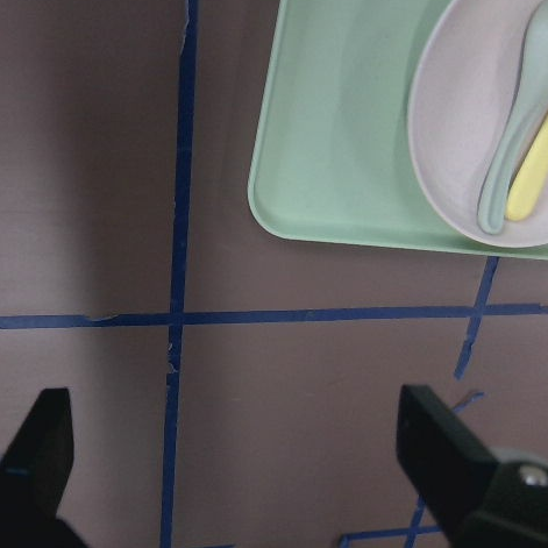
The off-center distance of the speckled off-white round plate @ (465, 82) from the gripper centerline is 0.158 m to the right.
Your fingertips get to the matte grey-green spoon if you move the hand 0.208 m to the right, 0.116 m up and 0.229 m forward.
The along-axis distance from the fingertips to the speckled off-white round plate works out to 0.223 m.
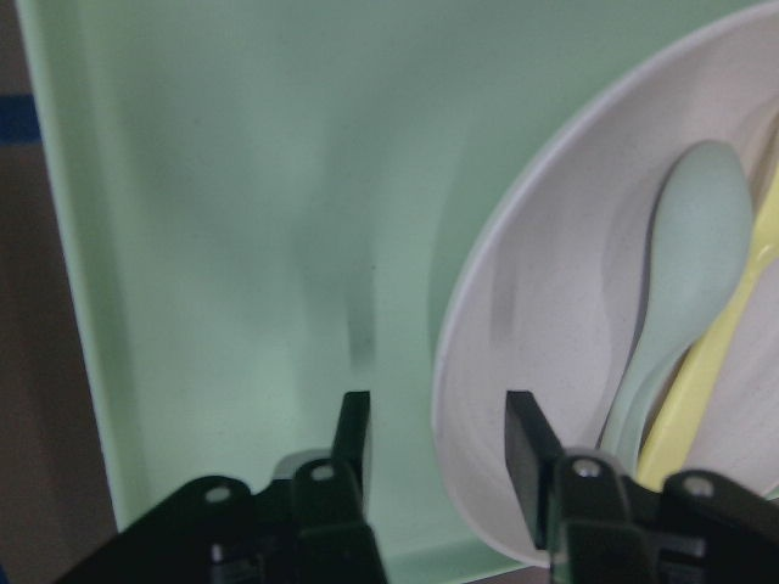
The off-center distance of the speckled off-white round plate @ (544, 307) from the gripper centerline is 0.034 m to the right.
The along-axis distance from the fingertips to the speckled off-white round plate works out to 0.027 m.
